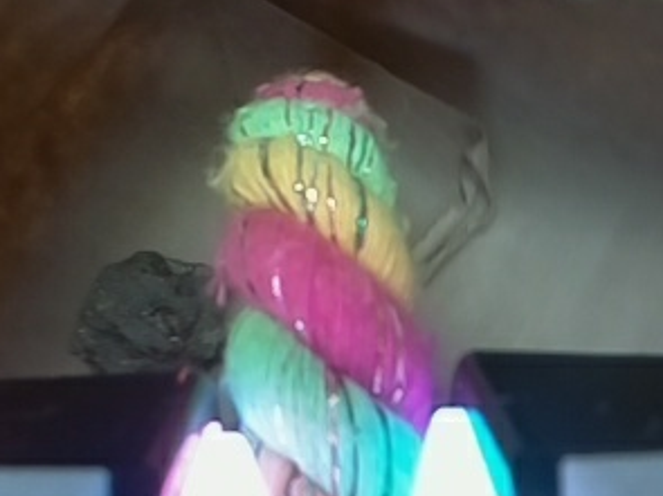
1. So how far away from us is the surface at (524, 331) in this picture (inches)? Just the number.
7.6
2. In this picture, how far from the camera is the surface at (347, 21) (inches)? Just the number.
8.0
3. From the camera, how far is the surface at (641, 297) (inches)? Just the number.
7.5
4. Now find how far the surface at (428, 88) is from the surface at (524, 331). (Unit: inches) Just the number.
2.7
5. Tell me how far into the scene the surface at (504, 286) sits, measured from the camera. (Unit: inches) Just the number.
7.6
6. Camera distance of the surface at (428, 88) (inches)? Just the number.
7.9
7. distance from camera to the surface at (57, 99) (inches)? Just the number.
7.9
